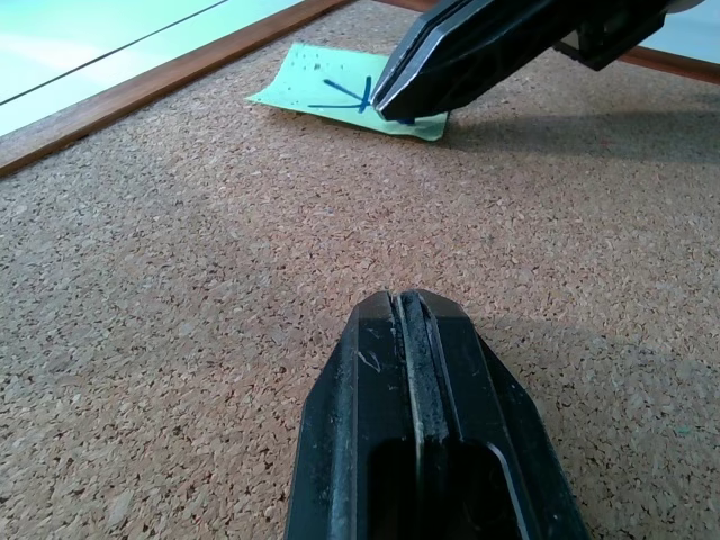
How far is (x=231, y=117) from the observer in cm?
17.1

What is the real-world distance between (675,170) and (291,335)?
0.148 m

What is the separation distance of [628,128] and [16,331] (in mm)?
215

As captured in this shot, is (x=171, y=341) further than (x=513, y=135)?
No

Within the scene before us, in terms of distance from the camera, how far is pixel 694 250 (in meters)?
0.130

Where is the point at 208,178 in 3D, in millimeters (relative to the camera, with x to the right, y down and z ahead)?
(-50, -31, 146)

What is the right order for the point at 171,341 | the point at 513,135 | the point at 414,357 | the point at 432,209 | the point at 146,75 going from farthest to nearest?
the point at 146,75, the point at 513,135, the point at 432,209, the point at 171,341, the point at 414,357

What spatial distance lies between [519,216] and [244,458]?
0.104 m

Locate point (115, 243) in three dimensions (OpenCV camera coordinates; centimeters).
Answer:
(-7.0, -0.8, 12.6)

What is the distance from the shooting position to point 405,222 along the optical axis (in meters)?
0.135

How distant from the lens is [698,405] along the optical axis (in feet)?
0.320

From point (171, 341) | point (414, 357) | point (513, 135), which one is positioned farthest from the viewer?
point (513, 135)

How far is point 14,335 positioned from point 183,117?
0.101 metres

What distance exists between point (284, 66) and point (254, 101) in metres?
0.028

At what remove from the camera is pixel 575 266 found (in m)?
0.125

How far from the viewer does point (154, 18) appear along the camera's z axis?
0.266 metres

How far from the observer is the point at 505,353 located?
0.345 feet

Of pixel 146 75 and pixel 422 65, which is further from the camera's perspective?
pixel 146 75

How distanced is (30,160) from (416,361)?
0.152m

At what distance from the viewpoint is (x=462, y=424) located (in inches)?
2.39

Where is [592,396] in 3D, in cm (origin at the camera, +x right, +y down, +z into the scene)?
(5.2, 2.8, 9.9)

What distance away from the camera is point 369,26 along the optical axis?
0.773 feet

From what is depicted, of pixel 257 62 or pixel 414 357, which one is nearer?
pixel 414 357
